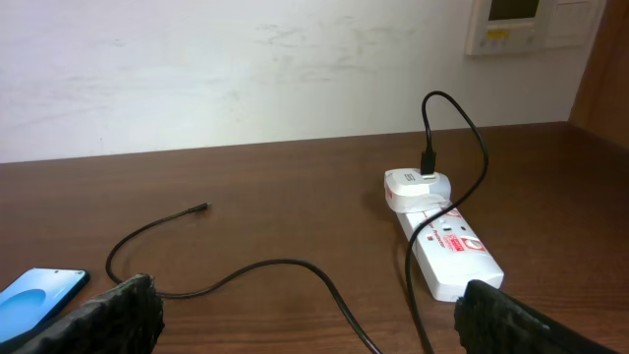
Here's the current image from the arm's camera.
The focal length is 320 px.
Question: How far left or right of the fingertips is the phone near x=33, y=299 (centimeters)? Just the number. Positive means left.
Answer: 26.8

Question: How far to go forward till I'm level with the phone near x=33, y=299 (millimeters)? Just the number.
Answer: 154

